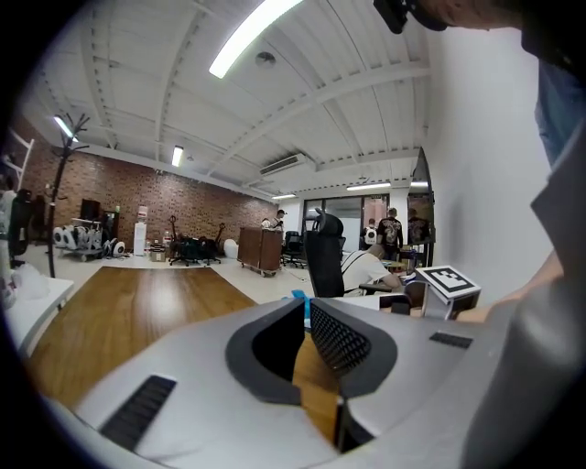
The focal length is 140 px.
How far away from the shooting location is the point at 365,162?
2747 mm

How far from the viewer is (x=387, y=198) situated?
4.11 meters

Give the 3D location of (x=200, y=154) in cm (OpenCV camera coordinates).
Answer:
(-274.2, -201.2, 285.0)

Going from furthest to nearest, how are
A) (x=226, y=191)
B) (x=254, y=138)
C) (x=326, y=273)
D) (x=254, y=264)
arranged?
(x=226, y=191)
(x=254, y=264)
(x=254, y=138)
(x=326, y=273)

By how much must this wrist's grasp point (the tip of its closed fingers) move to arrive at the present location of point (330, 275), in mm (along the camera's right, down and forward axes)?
(154, 219, 704)

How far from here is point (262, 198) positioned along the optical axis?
550.8 cm

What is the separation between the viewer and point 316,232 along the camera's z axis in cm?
75.2

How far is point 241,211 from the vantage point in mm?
5015

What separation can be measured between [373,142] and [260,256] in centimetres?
329.0

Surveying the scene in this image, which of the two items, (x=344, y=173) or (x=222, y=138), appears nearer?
(x=222, y=138)

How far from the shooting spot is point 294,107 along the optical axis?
158.1cm

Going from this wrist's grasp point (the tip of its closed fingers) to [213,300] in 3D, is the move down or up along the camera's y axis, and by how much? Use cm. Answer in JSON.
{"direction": "down", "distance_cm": 17.4}

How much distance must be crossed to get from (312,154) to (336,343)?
3.48 meters

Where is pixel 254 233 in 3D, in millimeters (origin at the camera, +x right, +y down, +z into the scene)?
(-1152, 53, 3052)

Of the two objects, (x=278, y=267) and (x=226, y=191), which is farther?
(x=226, y=191)

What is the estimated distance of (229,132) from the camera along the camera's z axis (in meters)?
2.22

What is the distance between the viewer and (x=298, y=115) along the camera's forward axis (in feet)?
6.14

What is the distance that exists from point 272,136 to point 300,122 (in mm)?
718

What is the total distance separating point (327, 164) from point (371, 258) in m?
2.78

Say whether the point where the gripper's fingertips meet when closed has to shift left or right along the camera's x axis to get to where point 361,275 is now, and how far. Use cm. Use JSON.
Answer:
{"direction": "right", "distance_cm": 55.7}

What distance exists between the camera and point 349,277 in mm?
1331

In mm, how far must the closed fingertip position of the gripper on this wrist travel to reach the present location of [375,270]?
1362

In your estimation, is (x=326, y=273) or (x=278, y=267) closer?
(x=326, y=273)

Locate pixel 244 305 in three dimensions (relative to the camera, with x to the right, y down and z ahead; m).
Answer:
(-0.192, 0.238, 0.388)

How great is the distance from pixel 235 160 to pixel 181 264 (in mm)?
2937

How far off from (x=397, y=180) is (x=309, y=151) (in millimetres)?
2867

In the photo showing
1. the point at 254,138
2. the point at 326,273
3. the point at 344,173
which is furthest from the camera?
the point at 344,173
